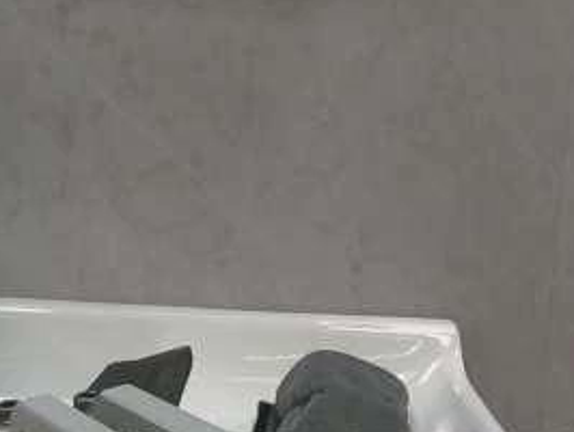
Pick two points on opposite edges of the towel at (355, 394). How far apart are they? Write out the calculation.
True span ≈ 8.9 cm
Opposite edges: (275, 394), (408, 394)
Span in the image = 408 - 275 = 133 px
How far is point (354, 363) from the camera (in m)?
0.565
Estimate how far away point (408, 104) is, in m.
0.654
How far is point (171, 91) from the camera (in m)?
0.633
